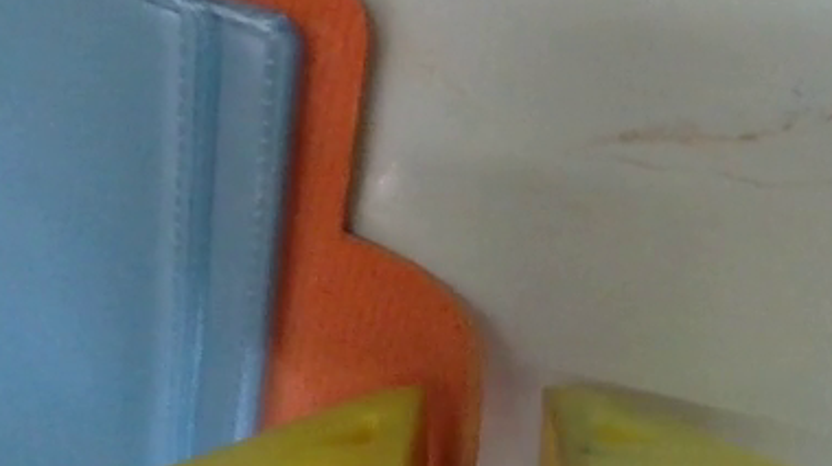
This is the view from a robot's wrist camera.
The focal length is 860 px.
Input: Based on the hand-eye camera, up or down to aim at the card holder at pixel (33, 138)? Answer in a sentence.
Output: To point right at the card holder, the image-frame shift for the gripper is up.
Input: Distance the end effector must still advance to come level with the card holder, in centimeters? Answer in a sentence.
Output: Along where the gripper points, the separation between its tips and the card holder is 1.4 cm.
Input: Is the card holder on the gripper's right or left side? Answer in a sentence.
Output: In the photo, the card holder is found to the left of the gripper.
